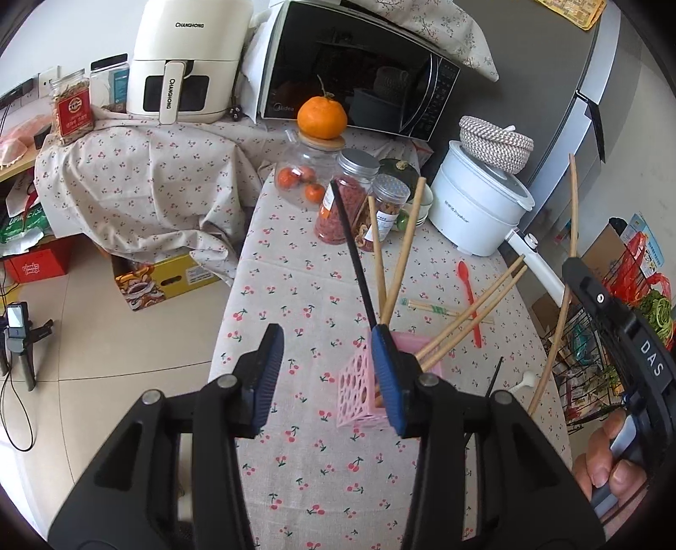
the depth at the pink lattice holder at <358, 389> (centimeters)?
20.1 centimeters
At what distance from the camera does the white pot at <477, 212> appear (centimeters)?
43.4 centimeters
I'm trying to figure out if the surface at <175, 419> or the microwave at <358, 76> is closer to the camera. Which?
the surface at <175, 419>
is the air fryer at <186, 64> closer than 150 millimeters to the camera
no
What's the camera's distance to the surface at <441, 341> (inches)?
8.4 inches
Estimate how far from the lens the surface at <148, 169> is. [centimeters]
37.7 centimeters
